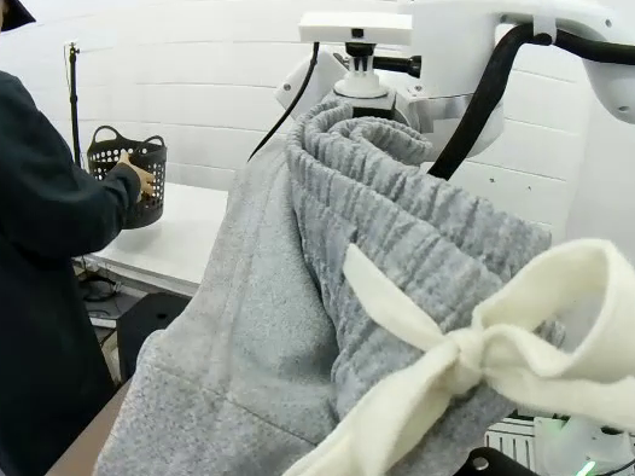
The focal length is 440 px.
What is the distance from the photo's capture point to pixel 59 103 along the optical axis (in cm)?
200.7

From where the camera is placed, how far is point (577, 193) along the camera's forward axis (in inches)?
57.93

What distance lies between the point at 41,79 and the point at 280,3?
144.7 centimetres

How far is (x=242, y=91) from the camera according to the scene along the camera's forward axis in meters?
1.734

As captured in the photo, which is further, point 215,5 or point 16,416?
point 215,5

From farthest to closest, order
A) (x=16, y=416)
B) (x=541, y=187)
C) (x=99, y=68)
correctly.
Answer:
(x=99, y=68), (x=541, y=187), (x=16, y=416)

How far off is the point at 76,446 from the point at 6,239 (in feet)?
1.016

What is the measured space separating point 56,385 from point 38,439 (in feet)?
0.297

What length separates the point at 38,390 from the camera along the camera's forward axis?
500 millimetres

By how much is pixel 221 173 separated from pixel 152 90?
520 millimetres

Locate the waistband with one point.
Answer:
[405, 207]

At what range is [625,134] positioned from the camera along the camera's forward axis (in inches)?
52.06

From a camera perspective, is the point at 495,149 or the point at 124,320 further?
the point at 495,149

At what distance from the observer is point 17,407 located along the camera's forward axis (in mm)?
472

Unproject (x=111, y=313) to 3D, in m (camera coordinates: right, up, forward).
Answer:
(-1.095, -0.387, 2.116)

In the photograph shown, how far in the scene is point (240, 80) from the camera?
1717 millimetres

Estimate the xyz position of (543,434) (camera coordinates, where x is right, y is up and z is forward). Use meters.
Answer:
(0.453, -0.387, 0.728)

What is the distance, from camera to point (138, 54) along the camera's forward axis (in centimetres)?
178.7

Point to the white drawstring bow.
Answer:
[487, 354]
